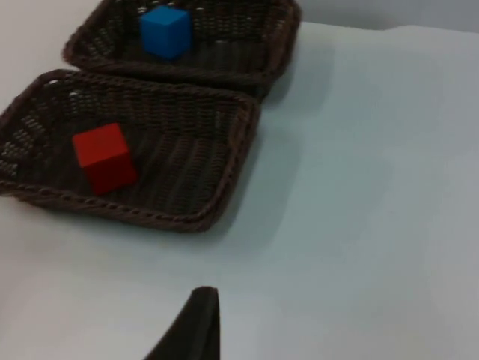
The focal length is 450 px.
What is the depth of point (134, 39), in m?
0.70
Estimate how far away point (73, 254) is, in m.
0.47
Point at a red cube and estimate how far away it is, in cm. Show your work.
Position in the image: (104, 157)
Edge pixels: (93, 130), (116, 189)
Size in the image = √((116 - 93)² + (189 - 130)²) = 63 px
Real size ≈ 6.8 cm
Depth = focal length × real size / size in the image = 450 × 6.8 / 63 = 48.6 cm
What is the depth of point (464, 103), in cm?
57.9
